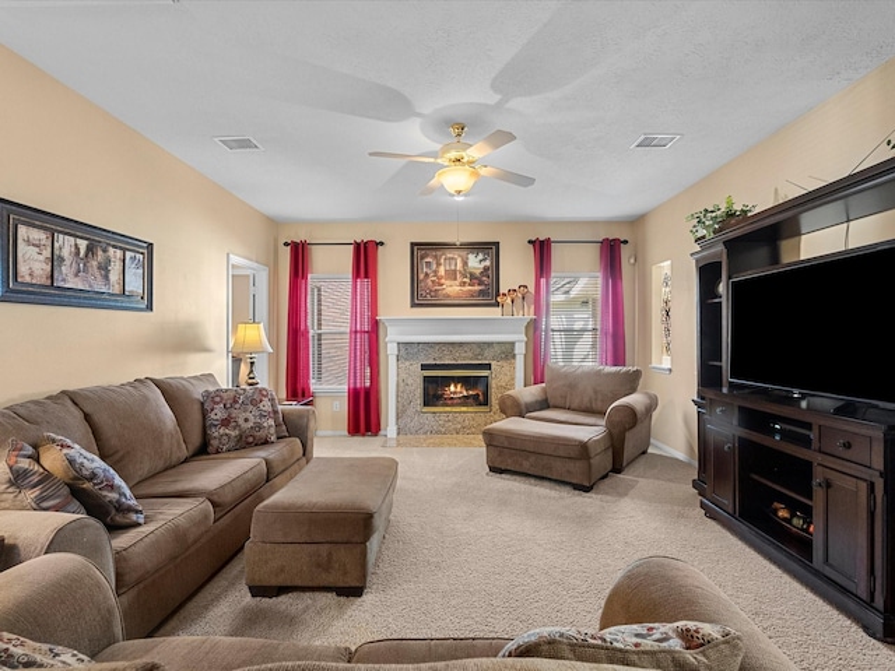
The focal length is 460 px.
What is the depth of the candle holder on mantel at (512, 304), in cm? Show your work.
Edges: (512, 288), (515, 316)
Actual span ≈ 35.3 cm
Span in pixels = √((515 − 512)² + (316 − 288)²) = 28 px
Depth = focal length × actual span ÷ span in pixels = 460 × 35.3 ÷ 28 = 579.9 cm
